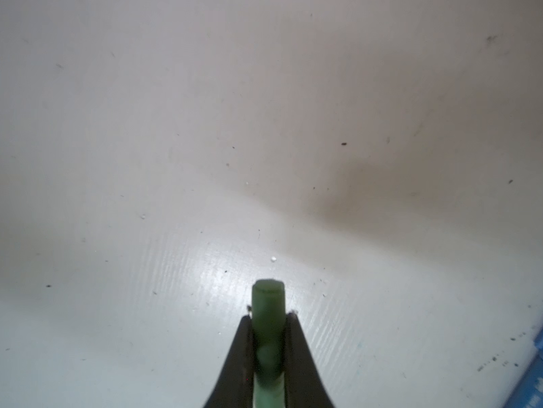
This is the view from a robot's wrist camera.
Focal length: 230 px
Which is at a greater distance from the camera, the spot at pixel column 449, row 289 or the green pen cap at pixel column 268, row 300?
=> The spot at pixel column 449, row 289
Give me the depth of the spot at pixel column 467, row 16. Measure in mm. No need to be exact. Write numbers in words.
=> One hundred seventeen millimetres
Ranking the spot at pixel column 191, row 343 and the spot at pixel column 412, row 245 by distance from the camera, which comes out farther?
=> The spot at pixel column 191, row 343
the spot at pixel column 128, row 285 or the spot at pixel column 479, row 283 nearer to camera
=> The spot at pixel column 479, row 283
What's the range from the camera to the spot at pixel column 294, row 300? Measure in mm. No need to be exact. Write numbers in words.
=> One hundred fifty-five millimetres
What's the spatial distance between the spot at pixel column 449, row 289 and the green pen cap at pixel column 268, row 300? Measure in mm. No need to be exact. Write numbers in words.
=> One hundred twenty-seven millimetres
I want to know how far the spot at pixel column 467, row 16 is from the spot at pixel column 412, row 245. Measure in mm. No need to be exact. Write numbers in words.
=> One hundred eighteen millimetres
